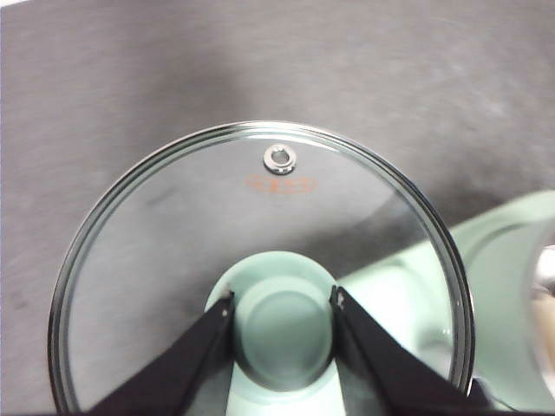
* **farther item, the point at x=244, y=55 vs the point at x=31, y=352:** The point at x=244, y=55
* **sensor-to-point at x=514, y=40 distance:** 44.8 centimetres
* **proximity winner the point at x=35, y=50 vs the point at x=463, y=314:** The point at x=463, y=314
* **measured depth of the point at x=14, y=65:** 37.7 centimetres
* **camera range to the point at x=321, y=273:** 11.7 centimetres
